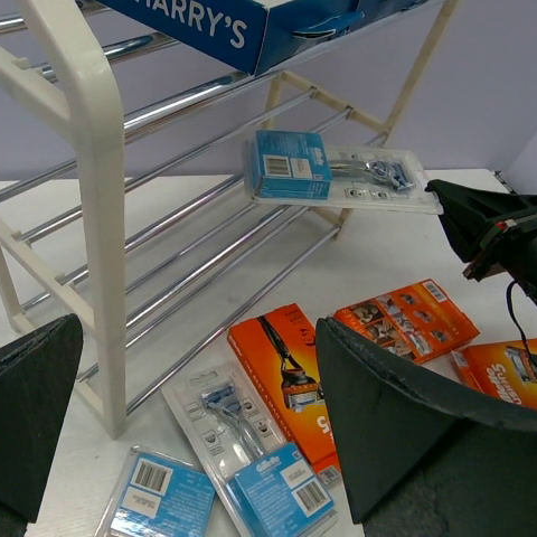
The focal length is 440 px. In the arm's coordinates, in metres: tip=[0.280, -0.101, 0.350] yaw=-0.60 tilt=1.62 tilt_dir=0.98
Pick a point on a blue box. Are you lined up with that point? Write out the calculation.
Blue box: at (251, 34)
Where the gripper would land if lowered vertically: (153, 535)
Offset right in the picture ≈ 0.014 m
Offset up in the picture ≈ 0.143 m
Picture right, in the arm's axes = (cos(yaw), sin(yaw)) = (cos(-0.60), sin(-0.60)) = (0.825, -0.565)
Picture up, in the arm's axes = (-sin(yaw), cos(yaw)) = (0.565, 0.825)
Move = offset right × picture right + offset up × picture up = 0.014 × (0.825, -0.565) + 0.143 × (0.565, 0.825) = (0.092, 0.110) m
Goal = tip + move = (0.280, -0.101) + (0.092, 0.110) = (0.372, 0.009) m
Distance to move = √(0.092² + 0.110²) = 0.143 m
Lined up (within 0.02 m)? 0.143 ≥ 0.02, so no
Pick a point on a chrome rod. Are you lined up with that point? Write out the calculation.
Chrome rod: at (173, 369)
Where the gripper would land if lowered vertically: (153, 535)
Offset right in the picture ≈ 0.005 m
Offset up in the picture ≈ 0.166 m
Picture right, in the arm's axes = (cos(yaw), sin(yaw)) = (cos(-0.60), sin(-0.60)) = (0.825, -0.565)
Picture up, in the arm's axes = (-sin(yaw), cos(yaw)) = (0.565, 0.825)
Move = offset right × picture right + offset up × picture up = 0.005 × (0.825, -0.565) + 0.166 × (0.565, 0.825) = (0.098, 0.134) m
Goal = tip + move = (0.280, -0.101) + (0.098, 0.134) = (0.378, 0.033) m
Distance to move = √(0.098² + 0.134²) = 0.166 m
Lined up (within 0.02 m)? 0.166 ≥ 0.02, so no
